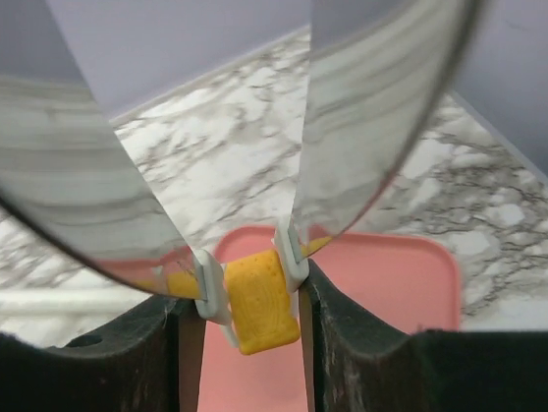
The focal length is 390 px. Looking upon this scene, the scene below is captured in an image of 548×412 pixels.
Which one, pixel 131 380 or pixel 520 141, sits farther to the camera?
pixel 520 141

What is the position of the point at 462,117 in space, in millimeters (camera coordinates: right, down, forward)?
(198, -93, 405)

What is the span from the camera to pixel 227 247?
388mm

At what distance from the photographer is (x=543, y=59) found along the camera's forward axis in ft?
1.109

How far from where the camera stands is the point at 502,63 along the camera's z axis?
1.265 ft

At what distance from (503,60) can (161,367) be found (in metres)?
0.433

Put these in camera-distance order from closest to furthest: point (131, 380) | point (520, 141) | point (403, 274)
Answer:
1. point (131, 380)
2. point (403, 274)
3. point (520, 141)

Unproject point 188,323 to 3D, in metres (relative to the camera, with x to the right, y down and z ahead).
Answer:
(-0.022, 0.030, 0.098)

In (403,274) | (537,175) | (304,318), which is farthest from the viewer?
(537,175)

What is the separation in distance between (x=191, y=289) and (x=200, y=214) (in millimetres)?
320

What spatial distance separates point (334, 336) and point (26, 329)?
43.6 centimetres

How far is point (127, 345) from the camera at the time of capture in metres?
0.072

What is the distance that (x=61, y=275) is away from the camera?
0.426 metres

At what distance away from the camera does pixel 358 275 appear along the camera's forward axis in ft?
1.110

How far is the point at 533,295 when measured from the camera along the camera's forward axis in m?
0.296

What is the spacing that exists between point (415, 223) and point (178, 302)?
11.69 inches

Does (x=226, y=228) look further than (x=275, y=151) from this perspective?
No

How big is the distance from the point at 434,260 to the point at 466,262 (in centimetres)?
2.6

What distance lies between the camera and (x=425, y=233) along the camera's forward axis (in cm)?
34.6

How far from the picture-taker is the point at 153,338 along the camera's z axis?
7.7 centimetres

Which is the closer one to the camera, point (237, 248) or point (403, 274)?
point (403, 274)

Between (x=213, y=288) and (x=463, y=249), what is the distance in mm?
278

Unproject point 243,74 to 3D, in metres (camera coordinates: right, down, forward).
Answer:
(-0.043, -0.182, 0.539)
